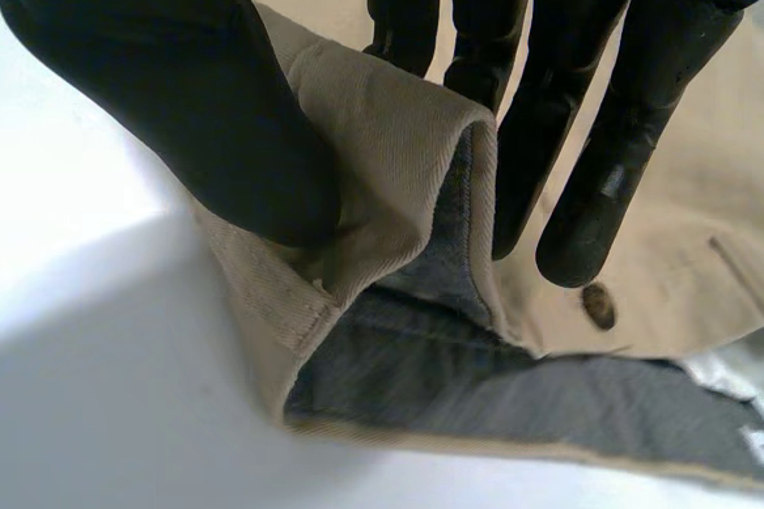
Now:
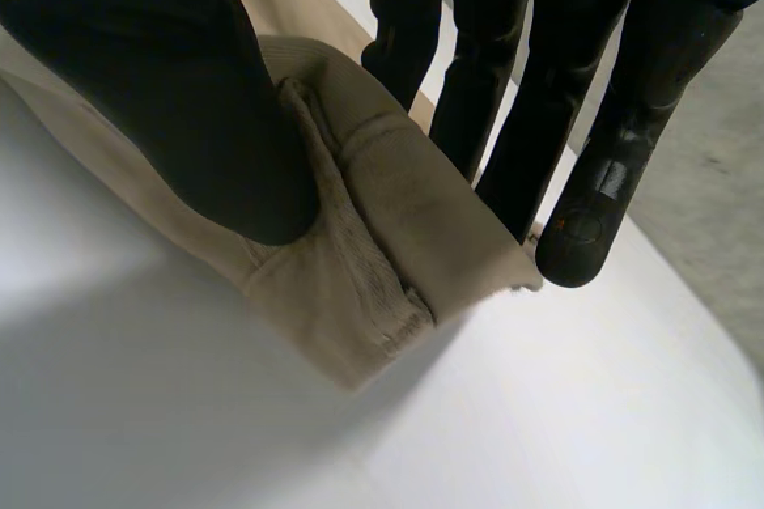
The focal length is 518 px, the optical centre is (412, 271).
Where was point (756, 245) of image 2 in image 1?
out of view
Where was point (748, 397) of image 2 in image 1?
out of view
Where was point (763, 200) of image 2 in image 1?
out of view
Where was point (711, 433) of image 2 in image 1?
out of view
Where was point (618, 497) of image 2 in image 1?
out of view
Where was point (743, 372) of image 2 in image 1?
out of view
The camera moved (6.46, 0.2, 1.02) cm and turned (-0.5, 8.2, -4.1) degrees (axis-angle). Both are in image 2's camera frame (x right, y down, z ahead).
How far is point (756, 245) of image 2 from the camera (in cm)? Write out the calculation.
Same point in image 1: out of view, so can't triangulate
Depth ≈ 57.4 cm
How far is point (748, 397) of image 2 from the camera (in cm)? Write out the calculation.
Same point in image 1: out of view, so can't triangulate
Depth ≈ 53.2 cm
